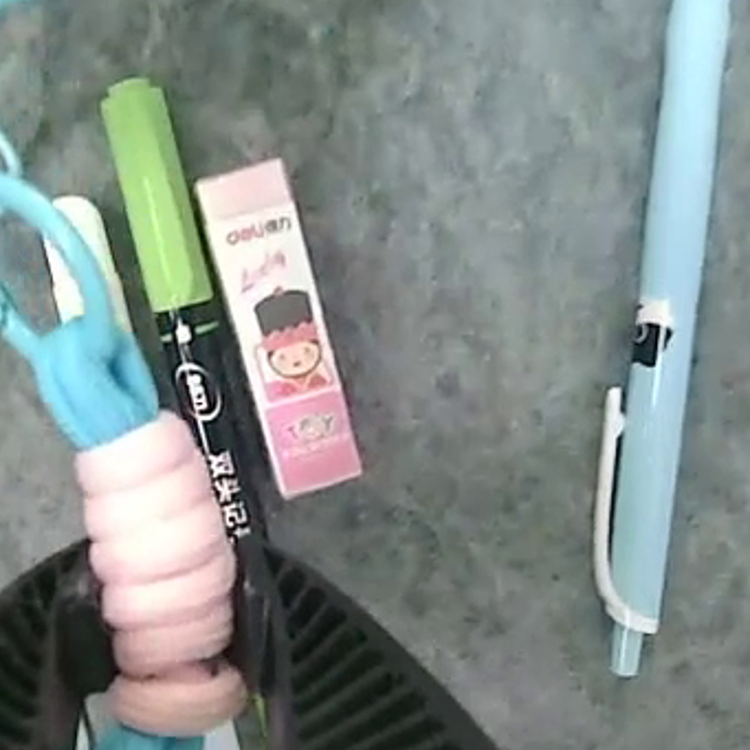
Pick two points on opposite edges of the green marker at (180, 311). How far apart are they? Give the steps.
Actual size: about 1.2 cm
Endpoints: (155, 318), (217, 301)
Size in pixels = sqrt((217 - 155)^2 + (318 - 301)^2) = 64 px
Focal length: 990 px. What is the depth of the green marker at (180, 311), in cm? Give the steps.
Distance = focal length * actual size / size in pixels = 990 * 1.2 / 64 = 18.6 cm
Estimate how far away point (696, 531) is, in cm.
20.9
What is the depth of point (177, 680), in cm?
12.2
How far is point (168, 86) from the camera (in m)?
0.185
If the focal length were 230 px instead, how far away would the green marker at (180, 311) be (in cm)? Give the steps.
Distance = focal length * actual size / size in pixels = 230 * 1.2 / 64 = 4.3 cm
